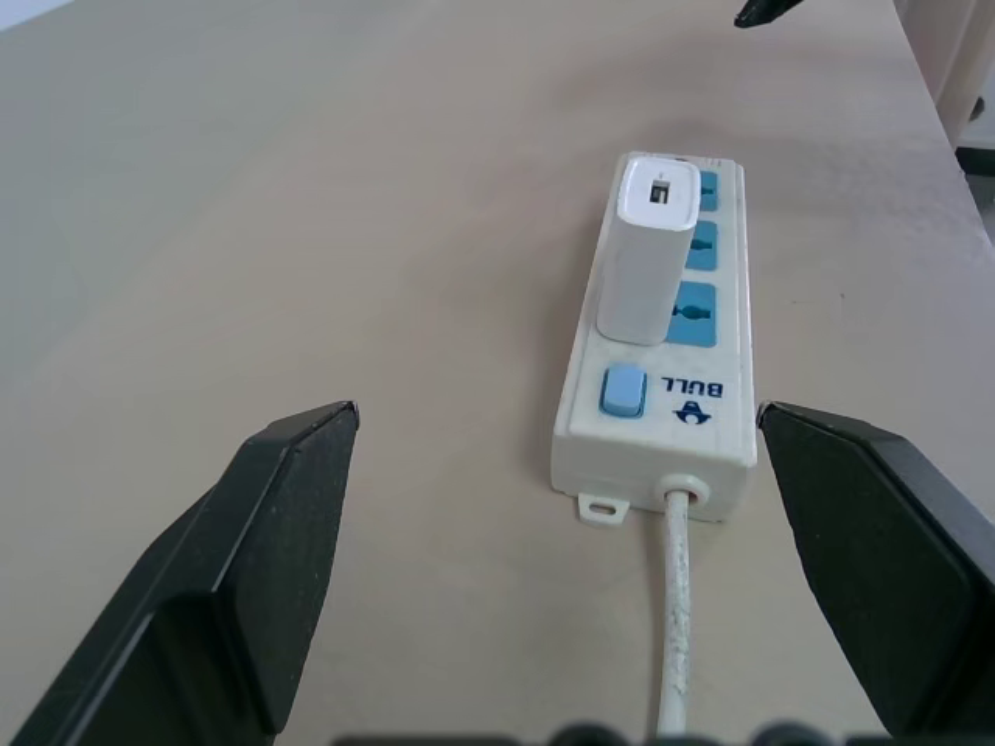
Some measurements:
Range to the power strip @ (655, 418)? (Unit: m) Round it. 0.17 meters
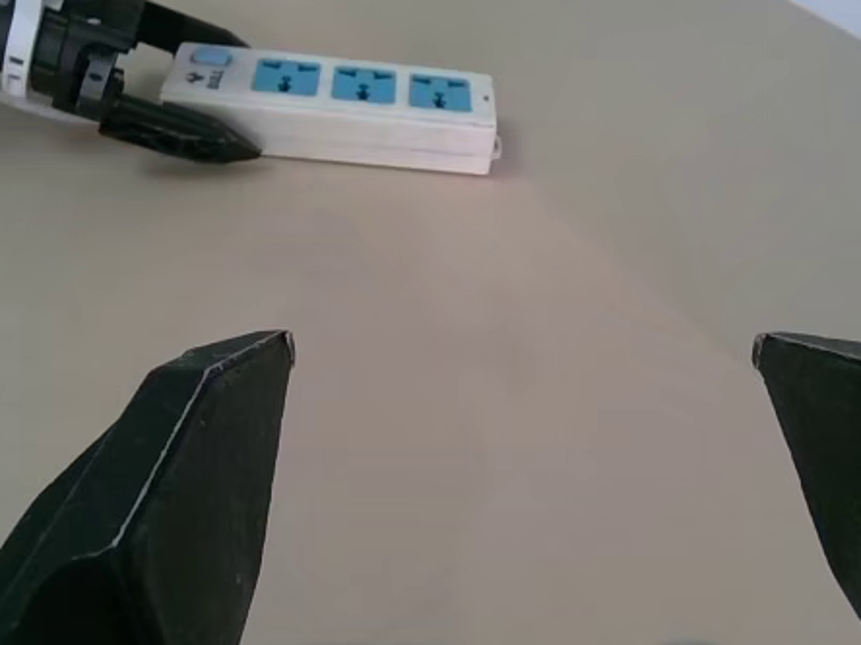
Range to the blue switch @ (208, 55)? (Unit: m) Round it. 0.41 meters
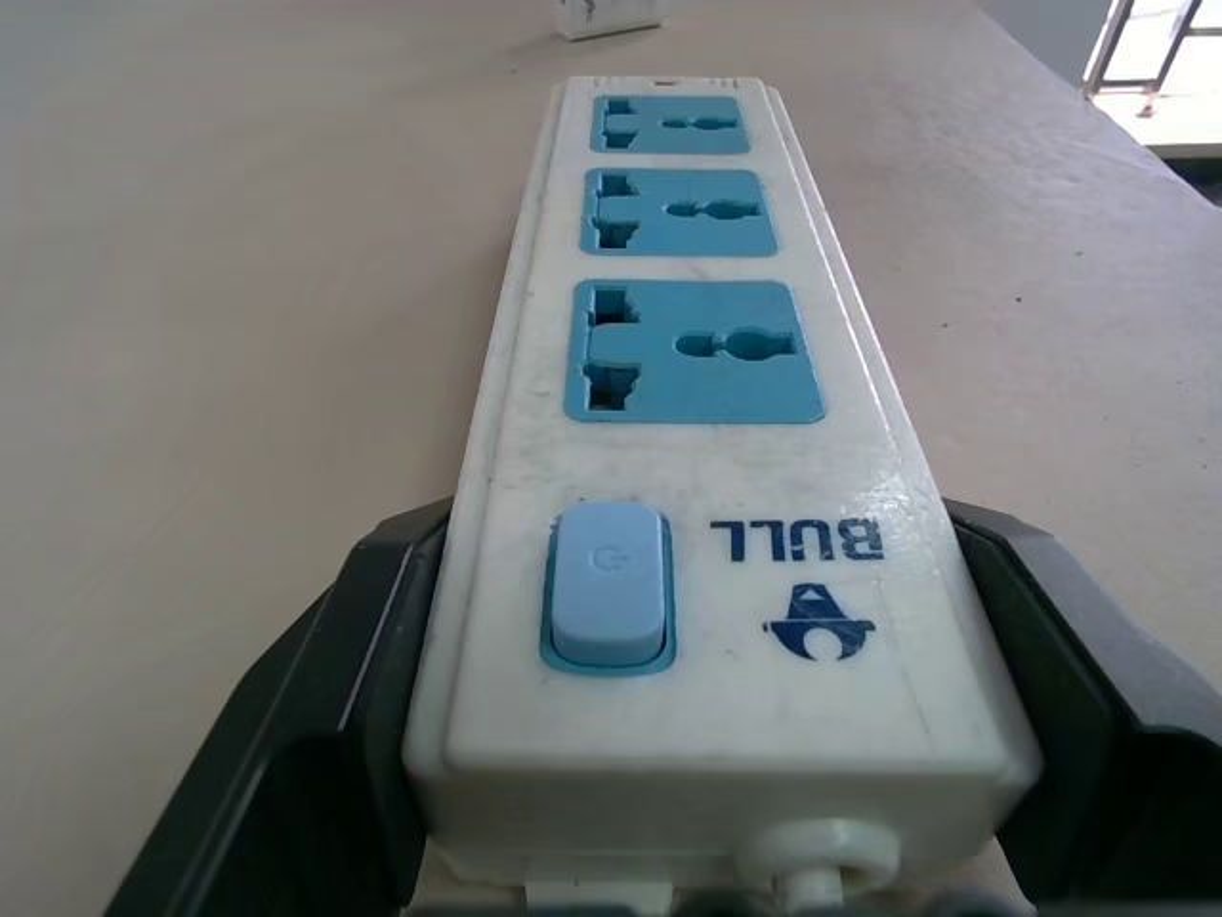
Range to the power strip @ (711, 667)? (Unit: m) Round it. 0.07 meters
